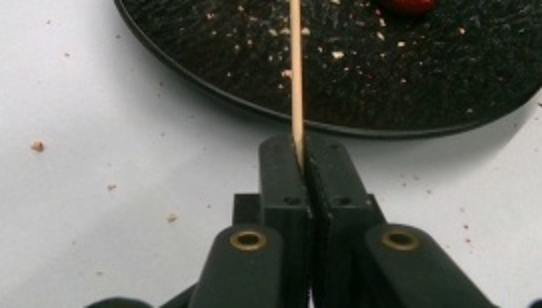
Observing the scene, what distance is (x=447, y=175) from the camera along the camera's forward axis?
170mm

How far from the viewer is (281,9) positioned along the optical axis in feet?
0.655

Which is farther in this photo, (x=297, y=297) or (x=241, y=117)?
(x=241, y=117)

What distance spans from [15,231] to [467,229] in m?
0.153

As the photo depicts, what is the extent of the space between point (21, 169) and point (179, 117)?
5.9 centimetres

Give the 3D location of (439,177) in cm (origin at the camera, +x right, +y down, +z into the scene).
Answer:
(6.4, 0.9, 16.9)

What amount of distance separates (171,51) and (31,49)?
0.227ft

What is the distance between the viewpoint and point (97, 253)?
0.439 ft

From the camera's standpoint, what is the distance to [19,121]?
157 millimetres

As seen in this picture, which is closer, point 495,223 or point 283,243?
point 283,243

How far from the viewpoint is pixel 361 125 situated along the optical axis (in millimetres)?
149

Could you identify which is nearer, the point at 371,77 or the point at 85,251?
the point at 85,251

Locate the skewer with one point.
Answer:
(295, 27)

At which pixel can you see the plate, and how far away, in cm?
(471,57), 19.2 cm

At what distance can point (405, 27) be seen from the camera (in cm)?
20.5

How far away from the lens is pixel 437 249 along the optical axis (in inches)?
2.71

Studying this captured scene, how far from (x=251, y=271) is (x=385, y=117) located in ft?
0.346

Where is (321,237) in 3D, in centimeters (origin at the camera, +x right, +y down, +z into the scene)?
(0.9, 1.5, 8.0)

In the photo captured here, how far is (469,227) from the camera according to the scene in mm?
158
